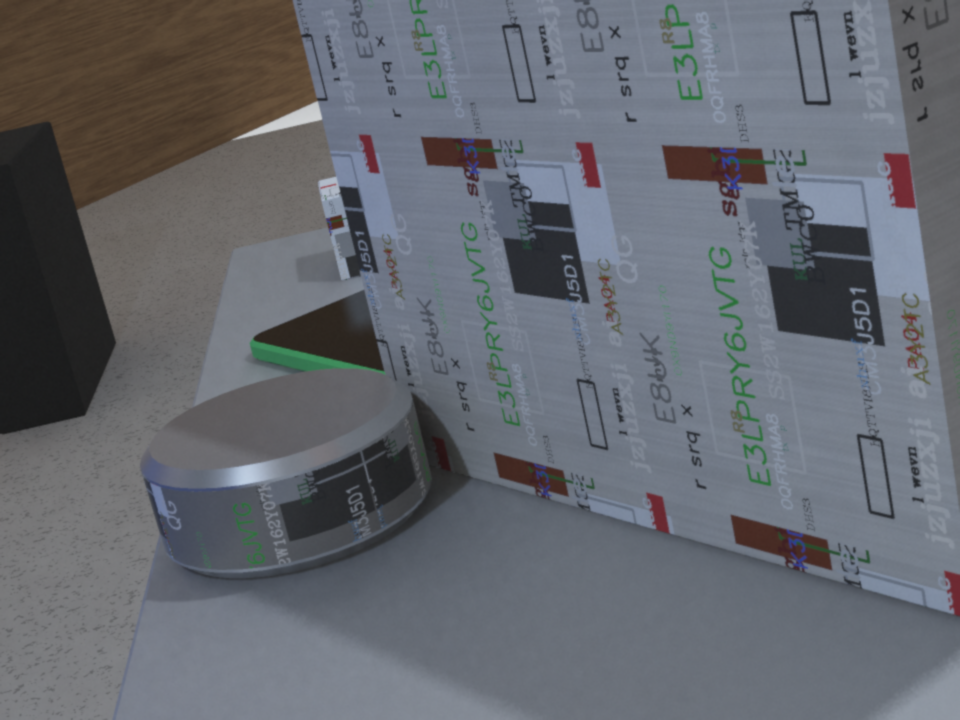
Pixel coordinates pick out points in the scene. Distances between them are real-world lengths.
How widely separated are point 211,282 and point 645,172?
3.184m

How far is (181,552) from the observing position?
511mm

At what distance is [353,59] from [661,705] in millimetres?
217

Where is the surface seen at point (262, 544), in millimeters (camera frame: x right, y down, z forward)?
(-62, 53, 496)

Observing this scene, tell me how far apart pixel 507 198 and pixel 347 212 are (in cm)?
8.3

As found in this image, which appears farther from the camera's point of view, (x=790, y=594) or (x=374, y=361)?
(x=374, y=361)

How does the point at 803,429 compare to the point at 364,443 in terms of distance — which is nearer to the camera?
the point at 803,429

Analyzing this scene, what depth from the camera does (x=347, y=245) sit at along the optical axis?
2.613 feet

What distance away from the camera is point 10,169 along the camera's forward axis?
2.740 metres

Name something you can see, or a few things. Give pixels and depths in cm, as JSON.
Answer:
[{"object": "can", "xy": [287, 473], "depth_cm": 49.0}]

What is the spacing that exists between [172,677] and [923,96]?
0.790 ft

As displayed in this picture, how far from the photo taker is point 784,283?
1.320 ft

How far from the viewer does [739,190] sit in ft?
1.321

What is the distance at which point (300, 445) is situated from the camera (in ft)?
1.636

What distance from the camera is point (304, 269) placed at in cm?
83.8

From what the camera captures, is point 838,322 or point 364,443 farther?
point 364,443

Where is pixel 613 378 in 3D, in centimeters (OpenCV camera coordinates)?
(3.6, 0.5, 46.6)

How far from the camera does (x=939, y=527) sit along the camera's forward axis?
1.287 ft
